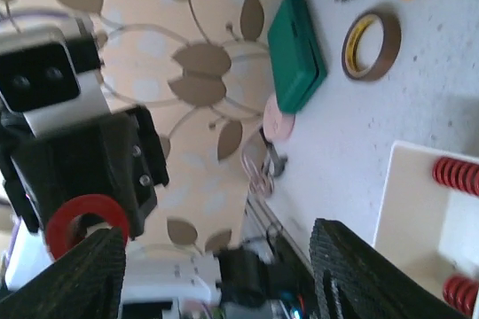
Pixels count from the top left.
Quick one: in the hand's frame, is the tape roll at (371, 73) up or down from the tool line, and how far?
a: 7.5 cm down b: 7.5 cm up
a
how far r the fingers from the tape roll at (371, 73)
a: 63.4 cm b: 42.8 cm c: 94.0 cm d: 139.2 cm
b
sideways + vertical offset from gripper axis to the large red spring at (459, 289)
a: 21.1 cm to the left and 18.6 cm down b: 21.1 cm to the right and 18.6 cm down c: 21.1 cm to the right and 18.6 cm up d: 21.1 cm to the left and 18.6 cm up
b
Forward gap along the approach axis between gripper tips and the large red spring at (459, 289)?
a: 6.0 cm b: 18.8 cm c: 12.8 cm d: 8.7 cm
c
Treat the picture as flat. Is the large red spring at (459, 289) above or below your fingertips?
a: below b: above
a
